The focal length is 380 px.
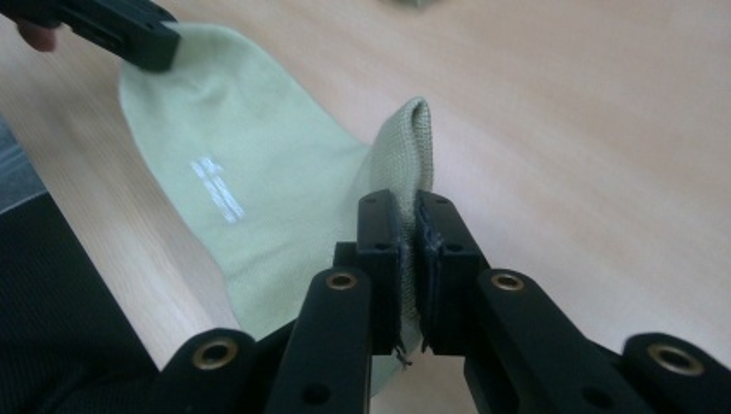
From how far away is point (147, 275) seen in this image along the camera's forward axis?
0.190 metres

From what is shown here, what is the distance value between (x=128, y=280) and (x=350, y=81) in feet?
0.559

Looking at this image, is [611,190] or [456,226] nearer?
[456,226]

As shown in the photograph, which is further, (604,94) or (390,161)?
(604,94)

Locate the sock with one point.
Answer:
(250, 197)

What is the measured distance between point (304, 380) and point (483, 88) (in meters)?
0.219

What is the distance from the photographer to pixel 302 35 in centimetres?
26.8

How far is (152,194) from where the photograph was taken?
0.698 feet

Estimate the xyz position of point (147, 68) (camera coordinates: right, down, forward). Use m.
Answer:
(-0.104, -0.066, 0.178)

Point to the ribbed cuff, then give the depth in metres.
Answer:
(406,145), 0.105 metres

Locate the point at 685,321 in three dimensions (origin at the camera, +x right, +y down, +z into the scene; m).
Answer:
(0.137, 0.049, 0.159)

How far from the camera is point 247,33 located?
0.898 feet

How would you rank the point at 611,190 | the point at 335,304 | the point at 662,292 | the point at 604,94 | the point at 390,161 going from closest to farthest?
the point at 335,304 < the point at 390,161 < the point at 662,292 < the point at 611,190 < the point at 604,94

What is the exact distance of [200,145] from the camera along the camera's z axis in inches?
6.72

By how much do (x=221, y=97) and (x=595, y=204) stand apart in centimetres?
19.2

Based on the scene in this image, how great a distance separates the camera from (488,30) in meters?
0.254

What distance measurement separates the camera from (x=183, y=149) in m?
0.169

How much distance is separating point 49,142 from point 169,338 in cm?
16.3

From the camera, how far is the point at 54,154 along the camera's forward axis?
23.1 cm
